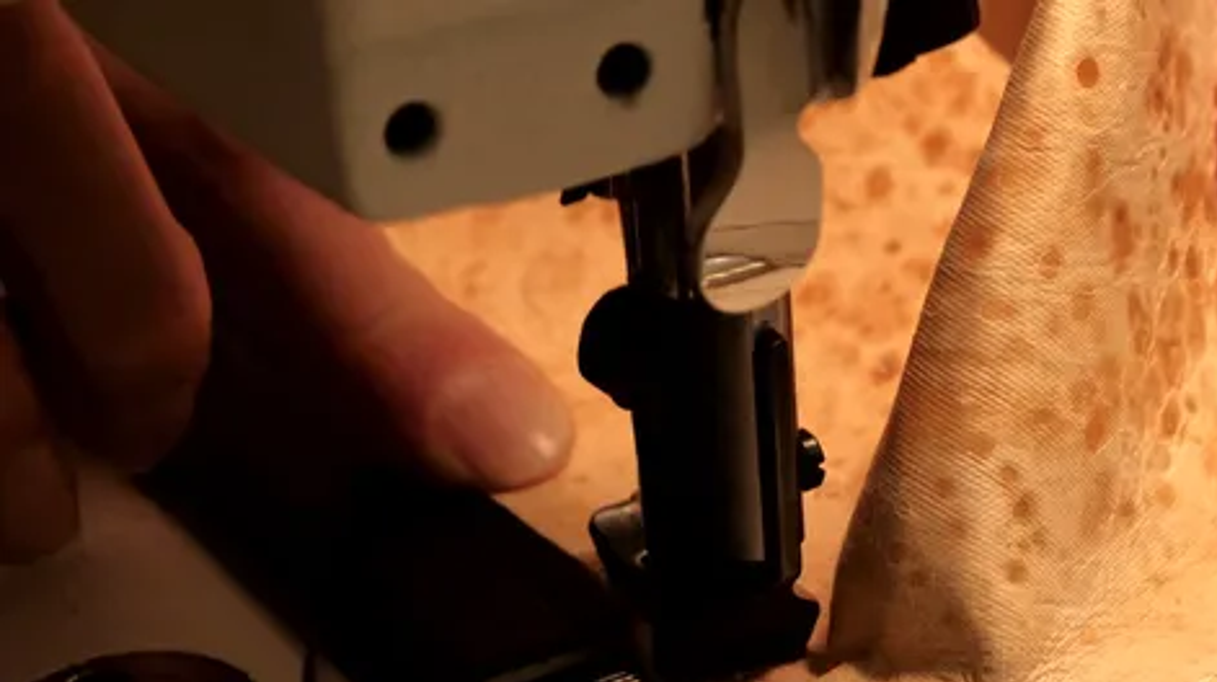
Which would the camera see as farther away: the presser foot or the spot at (404, 344)?
=> The spot at (404, 344).
Need the closer of the spot at (536, 466) and the spot at (636, 308) to the camera.
=> The spot at (636, 308).
How much distance separates the camera from the spot at (81, 435)?
=> 34.9 cm.
Estimate the real-world distance between the presser foot at (701, 608) and the spot at (536, 466).
=> 6.1 cm.
Report the point-to-point distance between the spot at (404, 344) and the spot at (636, 308).
=> 7.3 cm.
